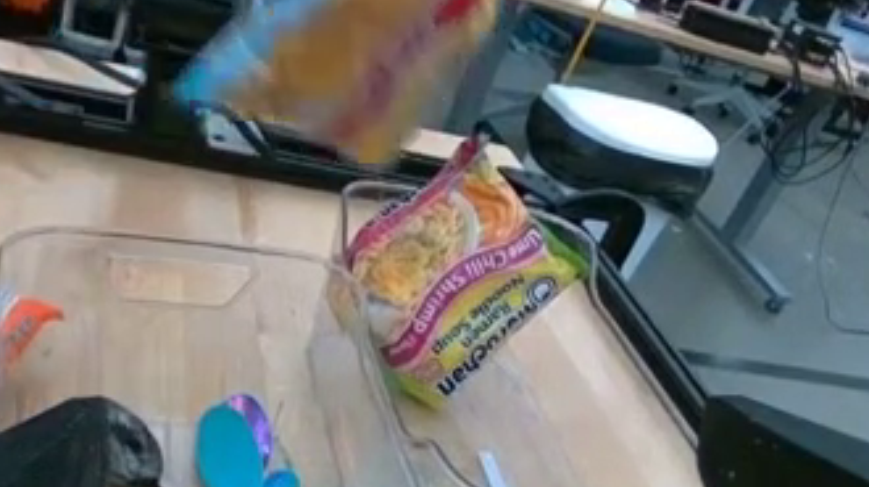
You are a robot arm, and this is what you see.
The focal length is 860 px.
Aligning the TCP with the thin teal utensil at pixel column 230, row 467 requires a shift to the left.
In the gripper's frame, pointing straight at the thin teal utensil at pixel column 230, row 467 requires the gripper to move down.
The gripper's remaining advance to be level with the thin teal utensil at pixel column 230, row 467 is 10.0 inches.
